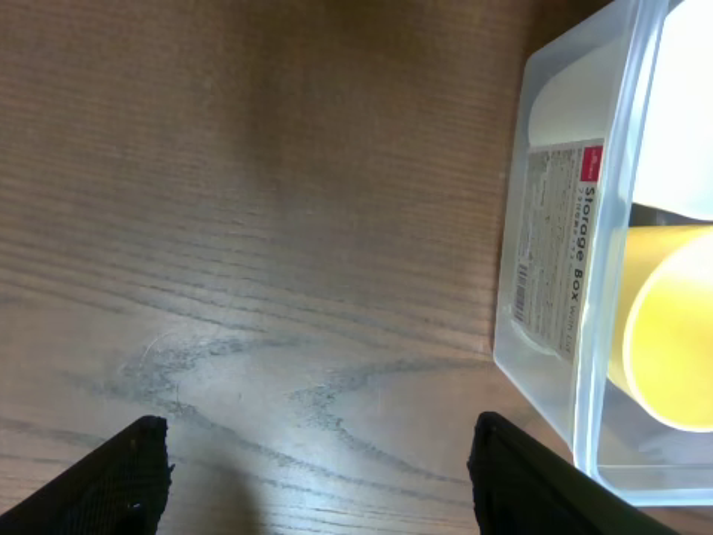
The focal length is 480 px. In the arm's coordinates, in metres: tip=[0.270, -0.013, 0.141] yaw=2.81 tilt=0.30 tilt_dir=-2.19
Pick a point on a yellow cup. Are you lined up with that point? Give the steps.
Yellow cup: pixel (697, 335)
Going straight down, the gripper lands at: (281, 283)
Offset right in the image ≈ 0.171 m
Offset up in the image ≈ -0.010 m
Image right, in the arm's axes = (cos(yaw), sin(yaw)) = (cos(2.81), sin(2.81)) = (-0.946, 0.326)
Image up, in the arm's axes = (-sin(yaw), cos(yaw)) = (-0.326, -0.946)
Move = offset right × image right + offset up × image up = 0.171 × (-0.946, 0.326) + (-0.010) × (-0.326, -0.946) = (-0.159, 0.065) m
Target = tip + move = (0.270, -0.013) + (-0.159, 0.065) = (0.111, 0.052) m
Distance to move = √((-0.159)² + 0.065²) = 0.172 m
Lined up (within 0.02 m)? 0.172 ≥ 0.02, so no
